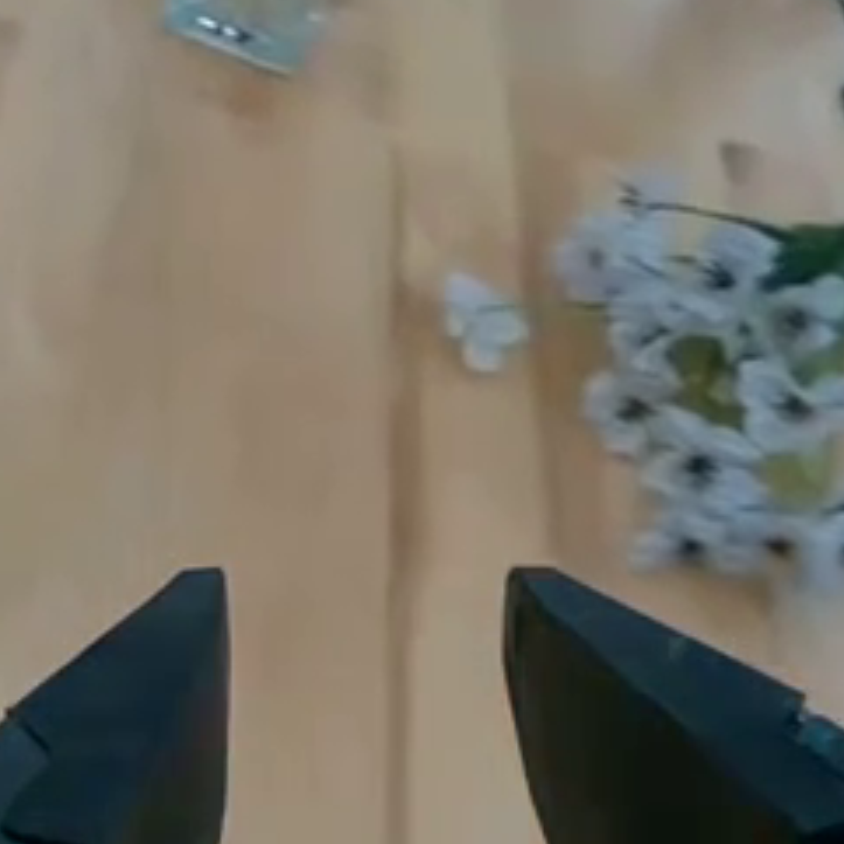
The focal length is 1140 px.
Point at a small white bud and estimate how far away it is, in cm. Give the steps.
Position in the image: (485, 323)
Edges: (443, 292), (512, 352)
Size in the image = √((512 - 443)² + (352 - 292)²) = 91 px
Physical size ≈ 3.0 cm
Distance from the camera = focal length × physical size / size in the image = 1140 × 3.0 / 91 = 37.6 cm
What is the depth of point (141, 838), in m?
0.07
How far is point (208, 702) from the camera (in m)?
0.09
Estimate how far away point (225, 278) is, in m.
0.36
